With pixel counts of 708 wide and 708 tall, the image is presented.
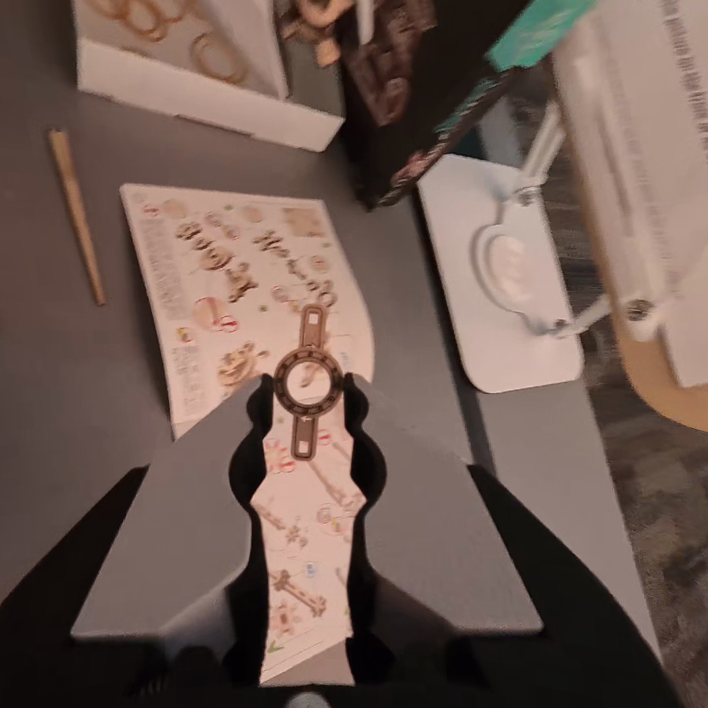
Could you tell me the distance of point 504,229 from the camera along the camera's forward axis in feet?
1.499

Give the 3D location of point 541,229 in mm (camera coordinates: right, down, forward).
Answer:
(187, -119, 491)

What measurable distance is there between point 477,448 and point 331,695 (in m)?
0.335

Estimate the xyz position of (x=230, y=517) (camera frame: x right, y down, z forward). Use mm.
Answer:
(-23, 31, 76)

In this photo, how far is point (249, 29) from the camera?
150 millimetres

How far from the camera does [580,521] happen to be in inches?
15.93

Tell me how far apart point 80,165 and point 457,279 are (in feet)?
0.950

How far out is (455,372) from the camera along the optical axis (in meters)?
0.378

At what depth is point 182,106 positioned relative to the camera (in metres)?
0.301

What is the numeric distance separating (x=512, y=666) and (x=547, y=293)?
0.454m

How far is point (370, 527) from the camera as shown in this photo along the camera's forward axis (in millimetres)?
77

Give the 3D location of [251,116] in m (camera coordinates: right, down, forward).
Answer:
(-0.072, -0.156, 0.320)

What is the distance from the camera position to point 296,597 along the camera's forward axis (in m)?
0.244

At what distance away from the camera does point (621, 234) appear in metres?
0.269

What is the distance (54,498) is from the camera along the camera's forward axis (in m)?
0.198
